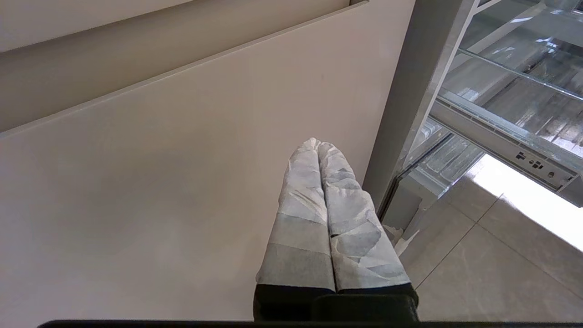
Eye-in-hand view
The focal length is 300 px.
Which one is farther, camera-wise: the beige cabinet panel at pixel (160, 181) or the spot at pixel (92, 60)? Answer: As for the beige cabinet panel at pixel (160, 181) and the spot at pixel (92, 60), the farther away is the beige cabinet panel at pixel (160, 181).
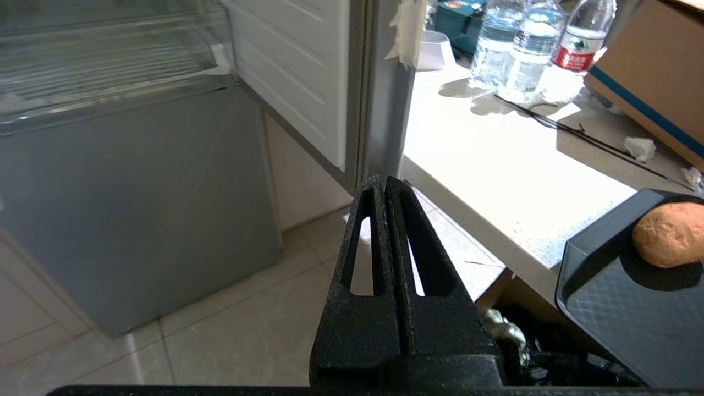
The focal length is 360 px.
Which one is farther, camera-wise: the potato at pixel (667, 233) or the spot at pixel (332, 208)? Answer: As for the potato at pixel (667, 233) and the spot at pixel (332, 208), the farther away is the spot at pixel (332, 208).
